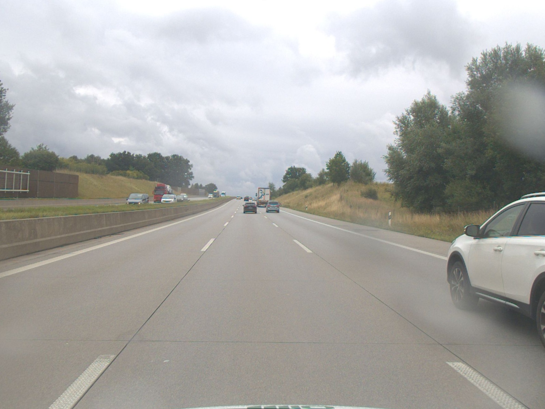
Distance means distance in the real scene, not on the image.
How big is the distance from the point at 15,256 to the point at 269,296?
8.97 metres

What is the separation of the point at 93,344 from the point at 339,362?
263cm

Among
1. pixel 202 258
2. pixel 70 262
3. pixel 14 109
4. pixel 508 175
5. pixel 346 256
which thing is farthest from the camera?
pixel 14 109

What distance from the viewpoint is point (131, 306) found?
8105mm

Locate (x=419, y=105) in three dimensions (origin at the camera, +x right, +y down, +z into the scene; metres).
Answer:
(15.56, -9.95, 58.55)

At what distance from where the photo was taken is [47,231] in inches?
689

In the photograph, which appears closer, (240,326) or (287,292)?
(240,326)

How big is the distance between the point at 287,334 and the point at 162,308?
7.75ft

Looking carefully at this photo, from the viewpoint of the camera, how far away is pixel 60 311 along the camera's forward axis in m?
7.65

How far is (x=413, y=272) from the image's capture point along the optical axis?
12.7 meters

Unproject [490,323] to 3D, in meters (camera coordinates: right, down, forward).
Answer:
(2.88, 1.51, 7.34)

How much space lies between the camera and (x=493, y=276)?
293 inches

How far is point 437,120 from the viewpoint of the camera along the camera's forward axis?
188ft

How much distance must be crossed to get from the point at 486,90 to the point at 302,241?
2740 centimetres

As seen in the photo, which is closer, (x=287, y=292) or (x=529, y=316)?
(x=529, y=316)

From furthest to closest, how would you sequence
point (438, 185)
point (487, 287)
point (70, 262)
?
point (438, 185) → point (70, 262) → point (487, 287)

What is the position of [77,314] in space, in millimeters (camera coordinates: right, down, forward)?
(-2657, 1421, 7449)

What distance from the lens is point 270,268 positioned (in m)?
13.2

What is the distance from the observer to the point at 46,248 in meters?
17.1

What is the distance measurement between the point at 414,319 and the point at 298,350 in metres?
2.29

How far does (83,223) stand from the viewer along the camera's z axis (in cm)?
2144

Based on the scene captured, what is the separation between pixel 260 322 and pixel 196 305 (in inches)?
56.7

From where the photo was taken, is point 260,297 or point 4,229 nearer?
point 260,297
